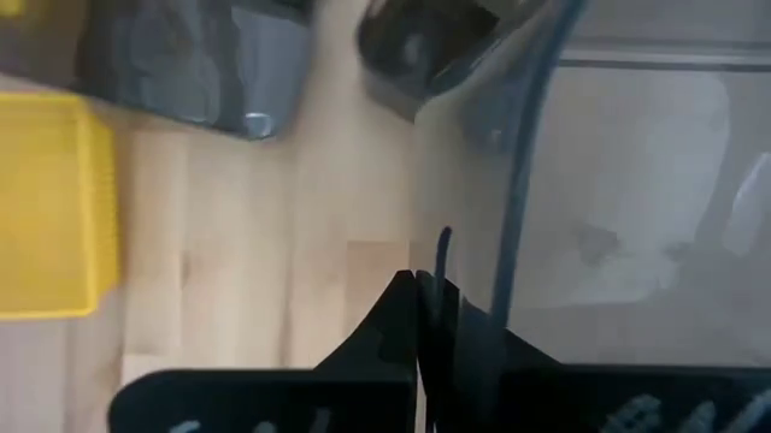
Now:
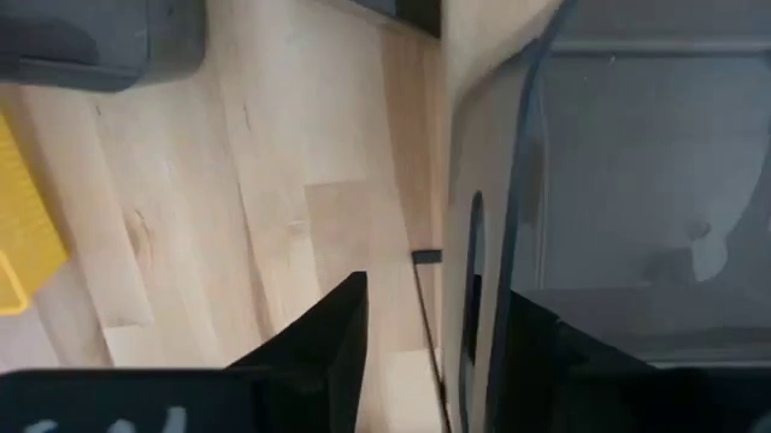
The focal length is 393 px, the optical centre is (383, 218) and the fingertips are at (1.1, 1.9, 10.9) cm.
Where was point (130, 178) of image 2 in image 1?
[202, 216]
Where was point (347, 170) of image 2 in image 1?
[384, 232]
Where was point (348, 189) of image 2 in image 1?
[383, 248]
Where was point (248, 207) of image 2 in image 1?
[295, 257]
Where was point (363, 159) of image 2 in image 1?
[398, 225]
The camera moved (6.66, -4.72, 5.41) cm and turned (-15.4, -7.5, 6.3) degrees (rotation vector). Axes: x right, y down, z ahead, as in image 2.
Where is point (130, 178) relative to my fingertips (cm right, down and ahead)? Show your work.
Same point in image 1: (202, 216)
Lens distortion: small
Without the rotation = (202, 216) rotated by (15.4, 7.5, -6.3) degrees = (252, 128)
Shift in x = 252 - 130 = 122 px
Pixels from centre = 252 - 383 = -131 px
Depth = (focal length * move right - pixels from centre * move ahead) / shift = (393 * 6.66 - (-131) * 5.41) / 122 = (2617.38 - (-708.71)) / 122 = 3326.09 / 122 = 27.3 cm
Right of the camera = (x - centre x) * depth / focal length = (130 - 383) * 27.3 / 393 = -17.6 cm
Down from the camera = (y - centre y) * depth / focal length = (178 - 218) * 27.3 / 393 = -2.8 cm
From the fingertips = (right, down, depth) - fingertips = (-17.6, -2.8, 27.3) - (1.1, 1.9, 10.9) = (-18.7, -4.7, 16.4) cm
Between the fingers? no
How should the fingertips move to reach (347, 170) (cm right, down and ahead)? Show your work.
Same point in image 1: (384, 232)
Lens distortion: small
Without the rotation = (384, 232) rotated by (15.4, 7.5, -6.3) degrees = (432, 121)
Shift in x = 432 - 347 = 85 px
Pixels from centre = 432 - 383 = 49 px
Depth = (focal length * move right - pixels from centre * move ahead) / shift = (393 * 6.66 - 49 * 5.41) / 85 = (2617.38 - 265.09) / 85 = 2352.29 / 85 = 27.7 cm
Right of the camera = (x - centre x) * depth / focal length = (347 - 383) * 27.7 / 393 = -2.5 cm
Down from the camera = (y - centre y) * depth / focal length = (170 - 218) * 27.7 / 393 = -3.4 cm
From the fingertips = (right, down, depth) - fingertips = (-2.5, -3.4, 27.7) - (1.1, 1.9, 10.9) = (-3.6, -5.3, 16.8) cm
Between the fingers? no
